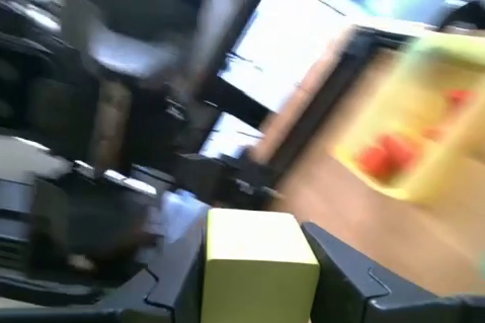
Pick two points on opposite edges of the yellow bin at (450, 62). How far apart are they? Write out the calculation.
Real size ≈ 13.4 cm
Edge pixels: (390, 77), (477, 142)
Size in pixels = sqrt((477 - 390)^2 + (142 - 77)^2) = 109 px
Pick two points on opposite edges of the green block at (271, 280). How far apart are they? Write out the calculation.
Real size ≈ 2.9 cm
Edge pixels: (204, 276), (316, 283)
Size in pixels = sqrt((316 - 204)^2 + (283 - 276)^2) = 112 px
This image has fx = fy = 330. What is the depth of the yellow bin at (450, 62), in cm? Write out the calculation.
Depth = focal length * real size / size in pixels = 330 * 13.4 / 109 = 40.6 cm
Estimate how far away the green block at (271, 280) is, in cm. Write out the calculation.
Depth = focal length * real size / size in pixels = 330 * 2.9 / 112 = 8.5 cm
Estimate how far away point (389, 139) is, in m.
0.431
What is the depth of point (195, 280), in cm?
8.2
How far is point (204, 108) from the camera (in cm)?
94.1
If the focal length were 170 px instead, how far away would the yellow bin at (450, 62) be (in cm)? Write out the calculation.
Depth = focal length * real size / size in pixels = 170 * 13.4 / 109 = 20.9 cm
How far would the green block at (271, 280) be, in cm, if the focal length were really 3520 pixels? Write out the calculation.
Depth = focal length * real size / size in pixels = 3520 * 2.9 / 112 = 91.1 cm
